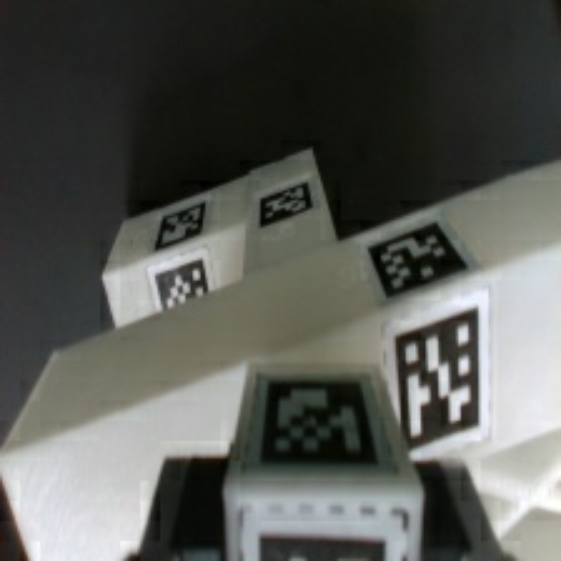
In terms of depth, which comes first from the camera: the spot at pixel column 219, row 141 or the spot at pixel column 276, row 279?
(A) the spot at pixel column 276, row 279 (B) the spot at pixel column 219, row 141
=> A
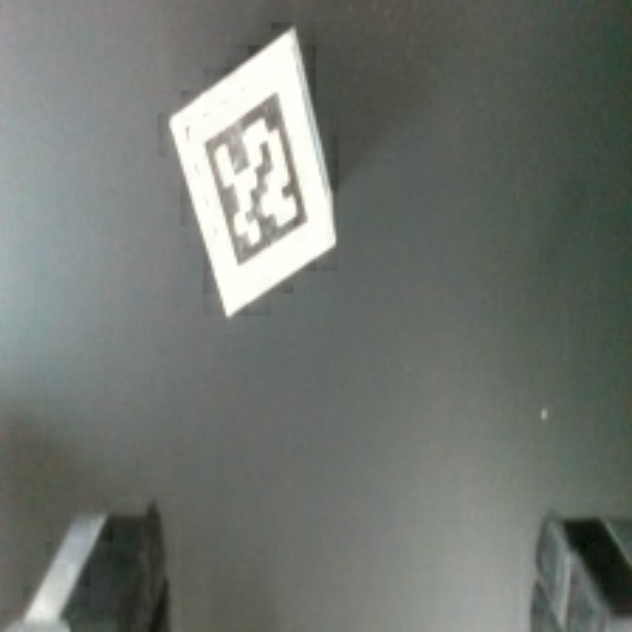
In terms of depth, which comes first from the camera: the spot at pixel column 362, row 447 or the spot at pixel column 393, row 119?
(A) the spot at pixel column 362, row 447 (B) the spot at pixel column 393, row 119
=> B
